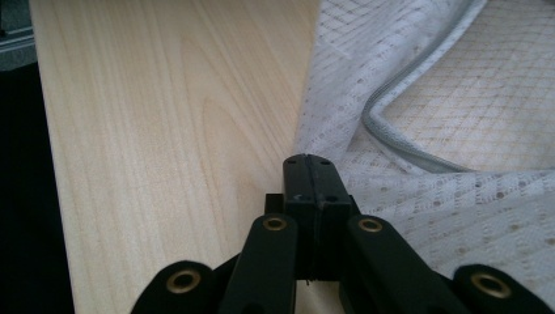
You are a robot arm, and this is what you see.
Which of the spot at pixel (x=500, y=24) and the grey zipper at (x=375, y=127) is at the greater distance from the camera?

the spot at pixel (x=500, y=24)

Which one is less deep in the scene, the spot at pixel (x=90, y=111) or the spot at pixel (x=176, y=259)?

the spot at pixel (x=176, y=259)

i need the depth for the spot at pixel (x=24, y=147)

21.8 cm

